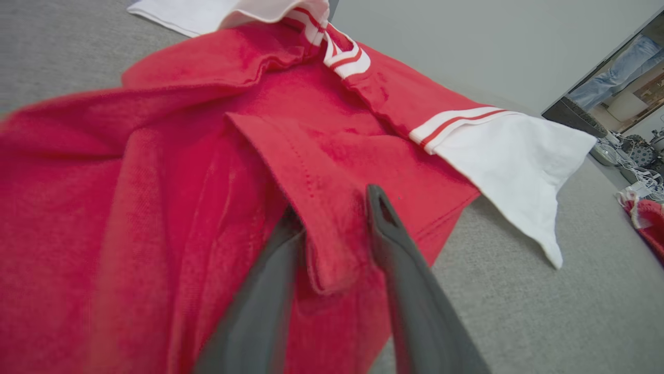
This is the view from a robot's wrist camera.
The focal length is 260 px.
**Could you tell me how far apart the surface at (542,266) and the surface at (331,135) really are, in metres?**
0.166 m

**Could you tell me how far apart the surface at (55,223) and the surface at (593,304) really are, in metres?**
0.294 m

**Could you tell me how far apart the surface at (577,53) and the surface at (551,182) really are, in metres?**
0.936 m

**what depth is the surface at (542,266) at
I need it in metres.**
0.164 m

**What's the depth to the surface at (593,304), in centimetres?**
16.7 cm

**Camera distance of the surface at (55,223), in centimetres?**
7.3 cm

